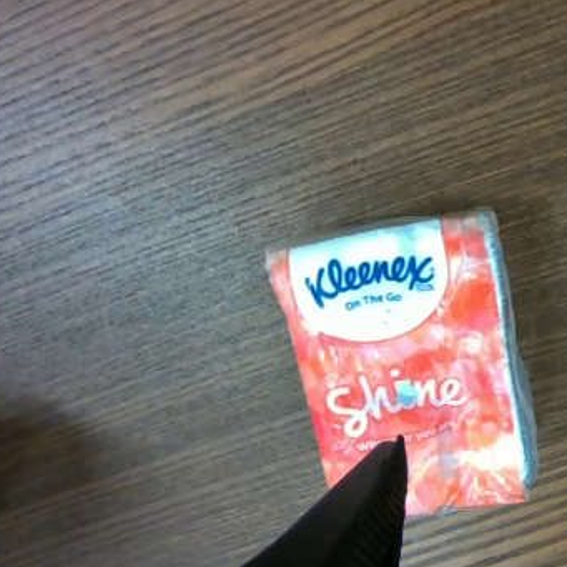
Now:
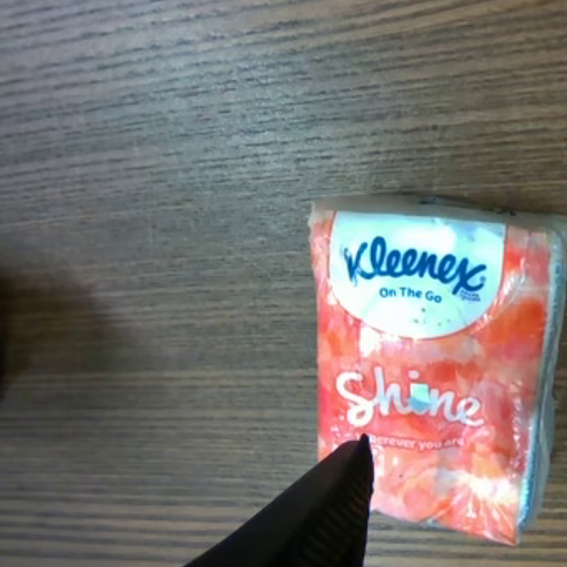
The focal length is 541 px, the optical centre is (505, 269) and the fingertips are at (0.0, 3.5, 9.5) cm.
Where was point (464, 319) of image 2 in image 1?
[425, 309]
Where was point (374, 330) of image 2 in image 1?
[349, 342]
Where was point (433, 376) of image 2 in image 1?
[412, 369]
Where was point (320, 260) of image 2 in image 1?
[285, 295]
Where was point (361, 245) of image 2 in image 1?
[319, 271]
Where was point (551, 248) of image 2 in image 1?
[482, 228]
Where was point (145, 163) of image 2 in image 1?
[90, 266]
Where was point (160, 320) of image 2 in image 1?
[137, 412]
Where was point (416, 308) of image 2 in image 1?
[381, 311]
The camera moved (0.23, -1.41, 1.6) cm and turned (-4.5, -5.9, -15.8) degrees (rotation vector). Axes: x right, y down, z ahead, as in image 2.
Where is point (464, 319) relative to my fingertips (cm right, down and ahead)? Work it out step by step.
Match in image 1: (425, 309)
Lens distortion: small
With the camera's turn undone = (425, 309) rotated by (4.5, 5.9, 15.8) degrees = (479, 251)
Shift in y = 251 - 319 = -68 px
Pixels from centre = 251 - 269 = -18 px
Depth = (focal length × move down - pixels from centre × move ahead) / shift = (541 × (-1.41) - (-18) × 1.6) / (-68) = (-762.81 - (-28.8)) / (-68) = -734.01 / (-68) = 10.8 cm
Right of the camera = (x - centre x) × depth / focal length = (464 - 505) × 10.8 / 541 = -0.8 cm
Down from the camera = (y - centre y) × depth / focal length = (319 - 269) × 10.8 / 541 = 1.0 cm
From the fingertips = (right, down, depth) - fingertips = (-0.8, 1.0, 10.8) - (0.0, 3.5, 9.5) = (-0.8, -2.5, 1.3) cm
Is that point where the fingertips would close? no
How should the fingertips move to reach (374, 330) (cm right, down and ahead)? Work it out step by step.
Match in image 1: (349, 342)
Lens distortion: small
With the camera's turn undone = (349, 342) rotated by (4.5, 5.9, 15.8) degrees = (400, 262)
Shift in y = 262 - 330 = -68 px
Pixels from centre = 262 - 269 = -7 px
Depth = (focal length × move down - pixels from centre × move ahead) / shift = (541 × (-1.41) - (-7) × 1.6) / (-68) = (-762.81 - (-11.2)) / (-68) = -751.61 / (-68) = 11.1 cm
Right of the camera = (x - centre x) × depth / focal length = (374 - 505) × 11.1 / 541 = -2.7 cm
Down from the camera = (y - centre y) × depth / focal length = (330 - 269) × 11.1 / 541 = 1.3 cm
From the fingertips = (right, down, depth) - fingertips = (-2.7, 1.3, 11.1) - (0.0, 3.5, 9.5) = (-2.7, -2.2, 1.6) cm
Is that point where the fingertips would close? no
